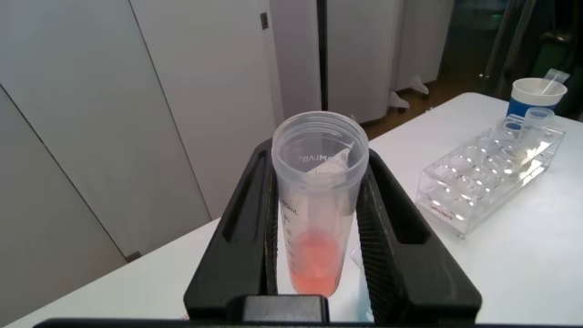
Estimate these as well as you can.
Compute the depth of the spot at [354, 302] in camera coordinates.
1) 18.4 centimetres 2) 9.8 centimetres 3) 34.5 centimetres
3) 34.5 centimetres
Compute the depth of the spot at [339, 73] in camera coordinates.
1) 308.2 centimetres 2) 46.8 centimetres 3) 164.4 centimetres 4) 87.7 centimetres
3) 164.4 centimetres
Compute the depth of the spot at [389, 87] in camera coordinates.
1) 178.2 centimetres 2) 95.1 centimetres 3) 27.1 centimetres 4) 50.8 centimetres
1) 178.2 centimetres
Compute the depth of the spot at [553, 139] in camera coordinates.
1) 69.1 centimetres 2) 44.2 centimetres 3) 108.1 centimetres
2) 44.2 centimetres
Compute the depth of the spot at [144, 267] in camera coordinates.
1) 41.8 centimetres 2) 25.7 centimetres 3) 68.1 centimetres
1) 41.8 centimetres
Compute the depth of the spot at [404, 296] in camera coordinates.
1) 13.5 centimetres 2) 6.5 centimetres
2) 6.5 centimetres
